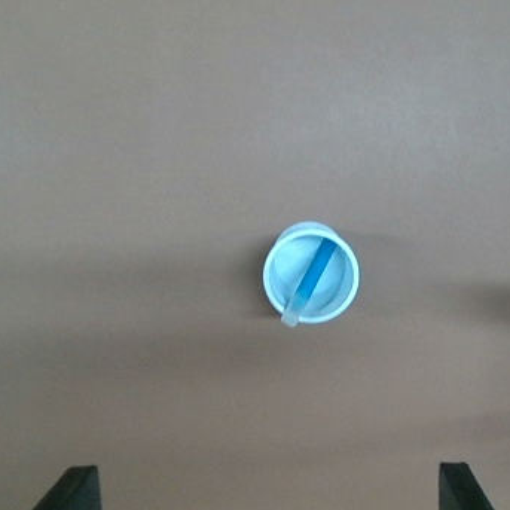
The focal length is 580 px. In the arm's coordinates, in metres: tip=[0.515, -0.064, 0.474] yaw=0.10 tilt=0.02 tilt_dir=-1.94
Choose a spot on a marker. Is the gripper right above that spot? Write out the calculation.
Marker: at (311, 277)
Where the gripper would land: (298, 259)
Error right in the picture ≈ 0.013 m
Error up in the picture ≈ -0.011 m
Picture right, in the arm's axes = (cos(yaw), sin(yaw)) = (cos(0.10), sin(0.10)) = (0.995, 0.100)
Picture up, in the arm's axes = (-sin(yaw), cos(yaw)) = (-0.100, 0.995)
Move = error right × picture right + error up × picture up = 0.013 × (0.995, 0.100) + (-0.011) × (-0.100, 0.995) = (0.014, -0.010) m
Goal = tip + move = (0.515, -0.064) + (0.014, -0.010) = (0.529, -0.074) m
Distance to move = √(0.014² + (-0.010)²) = 0.017 m
Lined up (within 0.02 m)? 0.017 < 0.02, so yes
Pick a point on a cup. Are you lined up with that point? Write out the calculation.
Cup: at (335, 295)
Where the gripper would land: (298, 259)
Error right in the picture ≈ 0.038 m
Error up in the picture ≈ -0.032 m
Picture right, in the arm's axes = (cos(yaw), sin(yaw)) = (cos(0.10), sin(0.10)) = (0.995, 0.100)
Picture up, in the arm's axes = (-sin(yaw), cos(yaw)) = (-0.100, 0.995)
Move = error right × picture right + error up × picture up = 0.038 × (0.995, 0.100) + (-0.032) × (-0.100, 0.995) = (0.041, -0.028) m
Goal = tip + move = (0.515, -0.064) + (0.041, -0.028) = (0.556, -0.092) m
Distance to move = √(0.041² + (-0.028)²) = 0.050 m
Lined up (within 0.02 m)? 0.050 ≥ 0.02, so no
